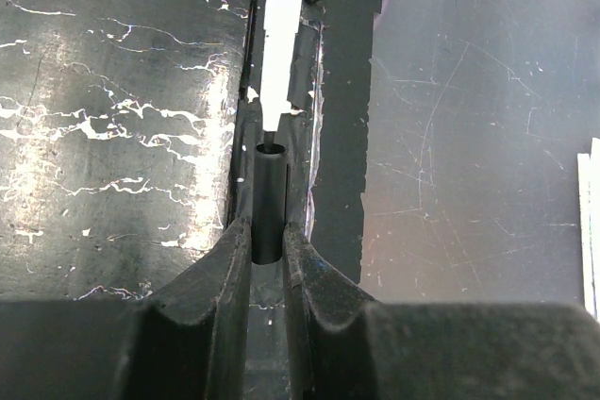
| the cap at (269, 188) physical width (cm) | 1.1 |
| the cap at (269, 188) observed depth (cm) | 13.3 |
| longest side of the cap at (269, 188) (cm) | 4.1 |
